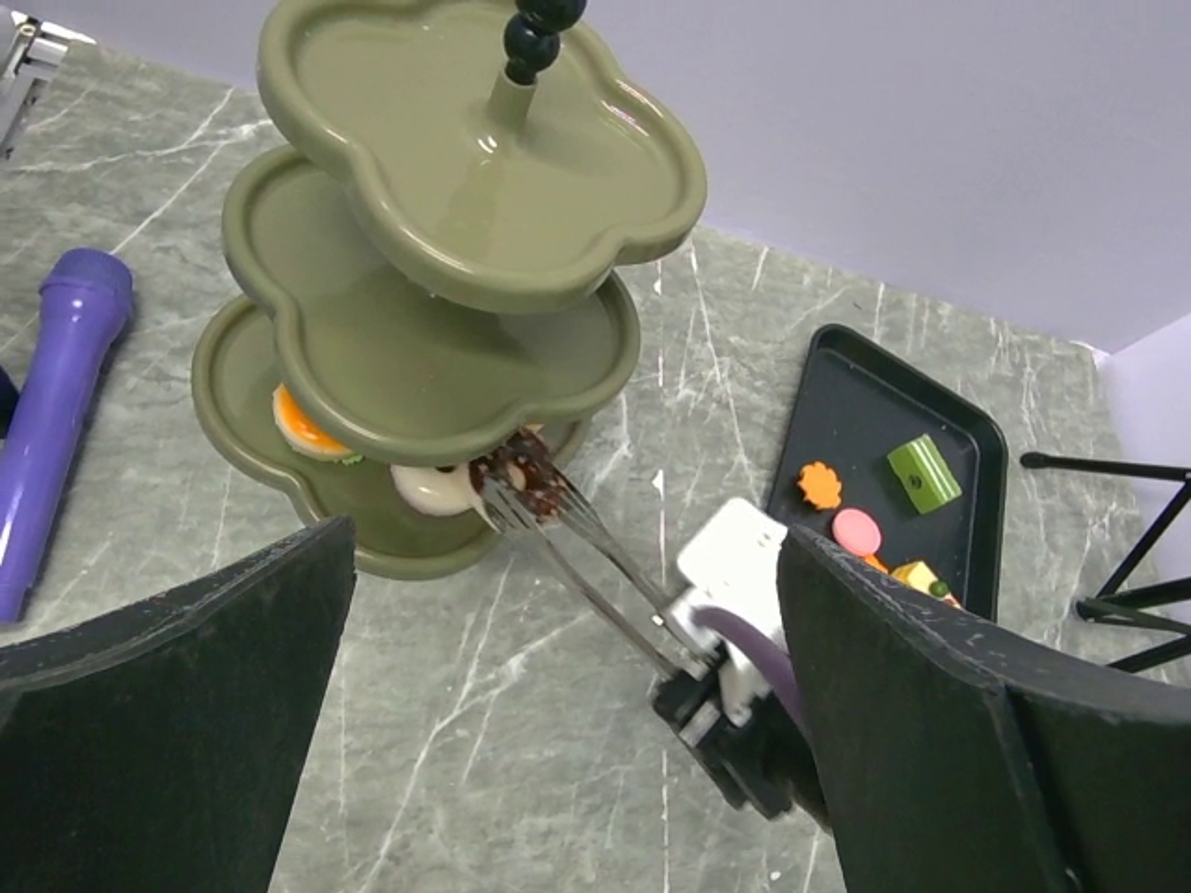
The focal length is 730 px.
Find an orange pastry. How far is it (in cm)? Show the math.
Position in the image: (821, 484)
Endpoints: (809, 463), (831, 508)
Size in pixels = √((831 − 809)² + (508 − 463)²) = 50 px
Physical size ≈ 4.3 cm
Distance = focal length × physical size ÷ size in pixels = 730 × 4.3 ÷ 50 = 62.8 cm
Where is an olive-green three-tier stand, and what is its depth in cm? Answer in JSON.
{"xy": [423, 250], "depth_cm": 27.5}
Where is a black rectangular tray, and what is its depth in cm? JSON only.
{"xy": [866, 400], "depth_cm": 72.0}
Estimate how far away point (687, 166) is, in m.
0.36
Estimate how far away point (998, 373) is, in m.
0.82
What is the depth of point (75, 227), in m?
0.50
